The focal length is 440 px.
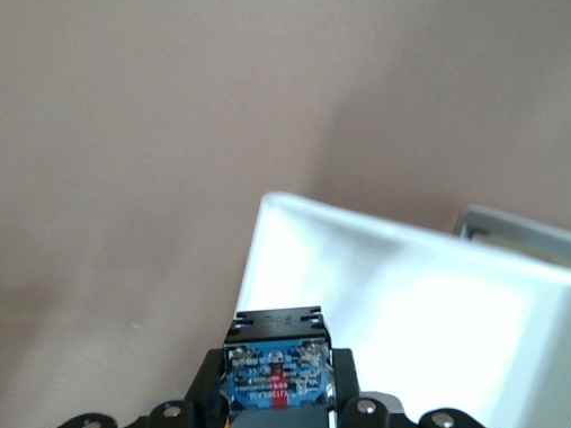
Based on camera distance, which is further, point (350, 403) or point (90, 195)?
point (90, 195)

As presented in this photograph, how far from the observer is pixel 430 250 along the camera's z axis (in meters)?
0.29

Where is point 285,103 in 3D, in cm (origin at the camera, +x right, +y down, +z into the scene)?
(0.0, -7.5, 29.4)

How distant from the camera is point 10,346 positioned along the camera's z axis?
31.2 centimetres

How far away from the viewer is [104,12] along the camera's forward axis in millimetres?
278

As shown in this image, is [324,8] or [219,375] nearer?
[219,375]

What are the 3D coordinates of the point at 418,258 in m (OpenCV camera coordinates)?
(0.089, 0.030, 0.289)

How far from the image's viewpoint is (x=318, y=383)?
5.25 inches

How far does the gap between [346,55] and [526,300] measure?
8.09 inches

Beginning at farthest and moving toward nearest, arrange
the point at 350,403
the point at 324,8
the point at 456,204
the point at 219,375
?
1. the point at 456,204
2. the point at 324,8
3. the point at 219,375
4. the point at 350,403

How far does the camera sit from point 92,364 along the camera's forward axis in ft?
1.04

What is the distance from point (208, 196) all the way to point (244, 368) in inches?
7.12

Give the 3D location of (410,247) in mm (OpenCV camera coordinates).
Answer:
(84, 22, 289)

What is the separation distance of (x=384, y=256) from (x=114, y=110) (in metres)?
0.20

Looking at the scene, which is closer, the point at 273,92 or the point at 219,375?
the point at 219,375

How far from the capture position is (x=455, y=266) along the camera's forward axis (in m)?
0.29

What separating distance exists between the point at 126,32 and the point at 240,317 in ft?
0.69

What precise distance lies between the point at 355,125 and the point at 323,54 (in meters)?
0.05

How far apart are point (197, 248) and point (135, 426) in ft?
0.63

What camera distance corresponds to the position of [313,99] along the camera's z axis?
294 millimetres

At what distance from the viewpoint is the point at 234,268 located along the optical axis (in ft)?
1.03

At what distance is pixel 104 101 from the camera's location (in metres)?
0.29

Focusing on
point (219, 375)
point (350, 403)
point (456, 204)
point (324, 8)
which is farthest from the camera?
point (456, 204)
